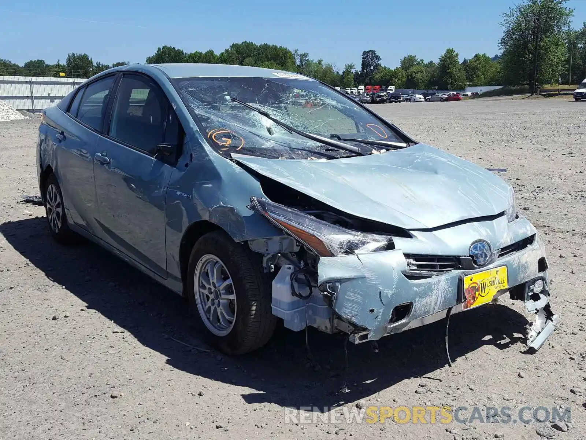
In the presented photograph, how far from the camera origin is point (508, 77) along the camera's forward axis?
75.1m

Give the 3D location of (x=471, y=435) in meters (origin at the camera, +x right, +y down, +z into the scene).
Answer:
(0.88, 1.06, 2.73)

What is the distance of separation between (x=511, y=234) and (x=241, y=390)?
1.86m

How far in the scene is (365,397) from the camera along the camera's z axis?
3068 millimetres

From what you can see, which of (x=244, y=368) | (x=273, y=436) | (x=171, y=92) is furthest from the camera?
(x=171, y=92)

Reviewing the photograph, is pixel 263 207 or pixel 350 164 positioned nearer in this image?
pixel 263 207

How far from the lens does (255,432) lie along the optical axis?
2.76 metres

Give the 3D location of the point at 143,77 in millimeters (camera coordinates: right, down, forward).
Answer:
(-1185, -1124, 4391)

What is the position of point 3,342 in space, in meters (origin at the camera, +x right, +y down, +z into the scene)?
(-1.95, 0.82, 3.75)

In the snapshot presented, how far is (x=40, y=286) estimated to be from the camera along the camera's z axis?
4.76 meters

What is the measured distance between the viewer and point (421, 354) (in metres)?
3.52

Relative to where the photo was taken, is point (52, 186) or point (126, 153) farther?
point (52, 186)

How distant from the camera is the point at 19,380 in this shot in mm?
3260

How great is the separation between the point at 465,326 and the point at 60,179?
388cm

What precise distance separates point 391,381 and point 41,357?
7.21ft

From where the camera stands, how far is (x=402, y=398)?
3049mm

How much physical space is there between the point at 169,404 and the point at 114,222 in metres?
1.82

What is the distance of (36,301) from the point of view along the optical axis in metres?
4.44

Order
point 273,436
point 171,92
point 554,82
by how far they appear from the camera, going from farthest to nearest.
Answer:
point 554,82 → point 171,92 → point 273,436

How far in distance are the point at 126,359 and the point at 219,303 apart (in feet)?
2.26

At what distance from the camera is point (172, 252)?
373cm

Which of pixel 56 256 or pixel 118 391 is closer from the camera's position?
pixel 118 391

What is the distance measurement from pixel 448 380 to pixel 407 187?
1.16m
